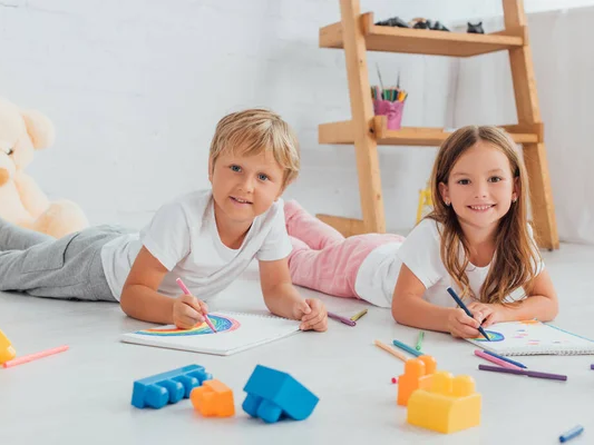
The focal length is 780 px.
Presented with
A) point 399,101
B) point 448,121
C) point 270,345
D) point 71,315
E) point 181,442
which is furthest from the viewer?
point 448,121

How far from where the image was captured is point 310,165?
2.79 m

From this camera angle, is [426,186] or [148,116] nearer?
[148,116]

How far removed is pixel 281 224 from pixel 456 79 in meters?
2.03

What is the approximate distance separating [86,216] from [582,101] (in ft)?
5.73

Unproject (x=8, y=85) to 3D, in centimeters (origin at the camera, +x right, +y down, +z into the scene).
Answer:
(-78, -37, 212)

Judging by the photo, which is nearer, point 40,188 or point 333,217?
point 40,188

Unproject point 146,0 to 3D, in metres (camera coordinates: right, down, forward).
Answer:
(-0.45, -0.67, 2.35)

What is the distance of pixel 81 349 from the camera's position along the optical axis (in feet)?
3.46

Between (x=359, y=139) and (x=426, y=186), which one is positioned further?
(x=426, y=186)

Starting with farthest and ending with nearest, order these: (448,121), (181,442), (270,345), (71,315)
(448,121)
(71,315)
(270,345)
(181,442)

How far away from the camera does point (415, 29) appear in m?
2.48

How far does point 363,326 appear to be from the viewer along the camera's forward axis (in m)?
1.28

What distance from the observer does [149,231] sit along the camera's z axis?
4.08 ft

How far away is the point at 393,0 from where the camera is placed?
9.70ft

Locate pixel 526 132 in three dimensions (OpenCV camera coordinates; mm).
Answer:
(790, -309, 2687)

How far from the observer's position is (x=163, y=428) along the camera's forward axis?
29.0 inches

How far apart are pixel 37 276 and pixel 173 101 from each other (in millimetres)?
1081

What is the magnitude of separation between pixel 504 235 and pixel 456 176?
13 cm

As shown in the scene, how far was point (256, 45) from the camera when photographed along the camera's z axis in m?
2.61

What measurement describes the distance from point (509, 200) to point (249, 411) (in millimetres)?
657

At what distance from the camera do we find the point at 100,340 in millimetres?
1108

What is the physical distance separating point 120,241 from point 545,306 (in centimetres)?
74
